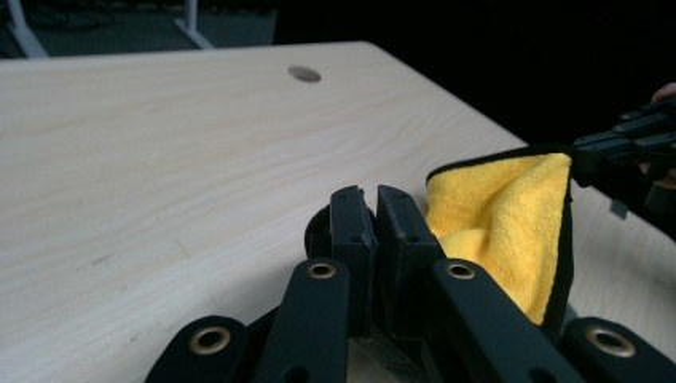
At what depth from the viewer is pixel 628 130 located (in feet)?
0.976

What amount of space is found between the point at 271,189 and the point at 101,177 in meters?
0.131

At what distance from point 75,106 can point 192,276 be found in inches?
8.38

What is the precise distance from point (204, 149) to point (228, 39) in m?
2.152

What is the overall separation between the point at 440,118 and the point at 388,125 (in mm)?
115

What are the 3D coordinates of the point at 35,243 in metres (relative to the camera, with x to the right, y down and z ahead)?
(-0.188, 0.032, 0.213)

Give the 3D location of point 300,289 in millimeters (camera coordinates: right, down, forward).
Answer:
(-7, 18, 65)

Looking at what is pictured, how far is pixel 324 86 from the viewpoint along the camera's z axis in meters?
0.488

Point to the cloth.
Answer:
(503,232)

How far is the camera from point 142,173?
279 millimetres

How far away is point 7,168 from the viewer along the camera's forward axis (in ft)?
0.804

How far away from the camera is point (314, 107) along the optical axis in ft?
1.438

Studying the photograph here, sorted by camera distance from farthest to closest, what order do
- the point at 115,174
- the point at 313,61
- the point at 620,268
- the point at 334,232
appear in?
the point at 313,61 > the point at 620,268 > the point at 115,174 > the point at 334,232

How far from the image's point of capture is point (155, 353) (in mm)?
190

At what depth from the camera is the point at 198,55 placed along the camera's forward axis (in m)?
0.449

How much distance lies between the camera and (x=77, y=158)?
0.270 meters

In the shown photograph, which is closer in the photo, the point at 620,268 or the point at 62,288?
the point at 62,288

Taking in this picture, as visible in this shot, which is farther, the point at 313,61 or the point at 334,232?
the point at 313,61
